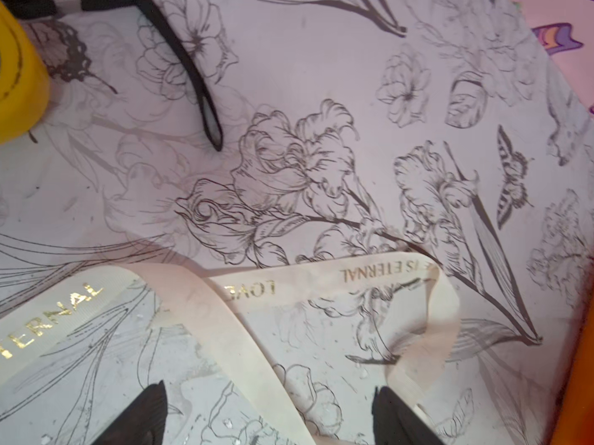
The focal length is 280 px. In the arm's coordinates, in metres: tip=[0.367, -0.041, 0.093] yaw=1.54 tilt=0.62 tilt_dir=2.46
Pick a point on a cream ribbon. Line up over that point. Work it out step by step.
Cream ribbon: at (204, 304)
Where the gripper would land: (208, 333)
Error right in the image ≈ -0.003 m
Error up in the image ≈ 0.017 m
Image right, in the arm's axes = (cos(yaw), sin(yaw)) = (cos(1.54), sin(1.54)) = (0.031, 1.000)
Image up, in the arm's axes = (-sin(yaw), cos(yaw)) = (-1.000, 0.031)
Move = error right · image right + error up · image up = -0.003 · (0.031, 1.000) + 0.017 · (-1.000, 0.031) = (-0.017, -0.002) m
New position = tip + move = (0.367, -0.041) + (-0.017, -0.002) = (0.350, -0.043) m
Length of the move = √((-0.017)² + (-0.002)²) = 0.017 m
Lined up before the move (within 0.02 m)? 0.017 < 0.02, so yes
